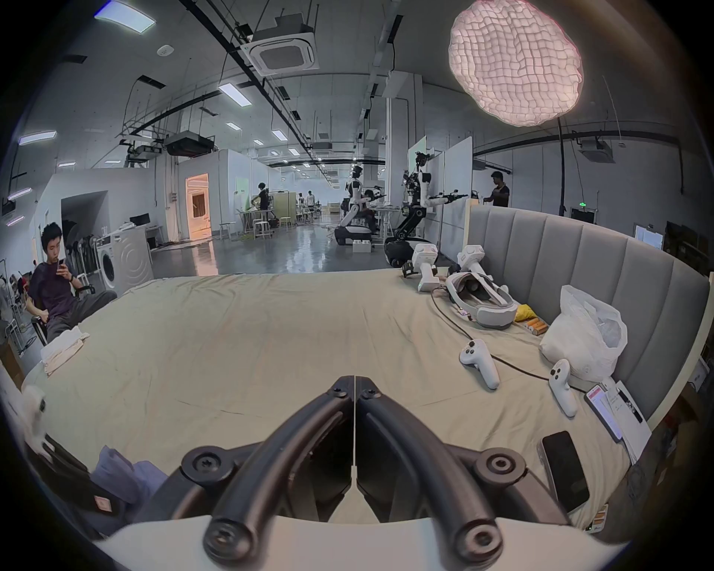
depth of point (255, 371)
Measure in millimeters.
Approximately 390 mm.
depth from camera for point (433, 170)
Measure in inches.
Approximately 129.7 in.
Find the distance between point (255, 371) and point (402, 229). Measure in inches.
Approximately 100.6 in.
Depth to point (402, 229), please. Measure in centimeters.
Approximately 263.9 cm.
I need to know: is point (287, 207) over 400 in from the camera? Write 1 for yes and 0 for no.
0
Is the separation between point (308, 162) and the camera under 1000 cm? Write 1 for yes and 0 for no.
1
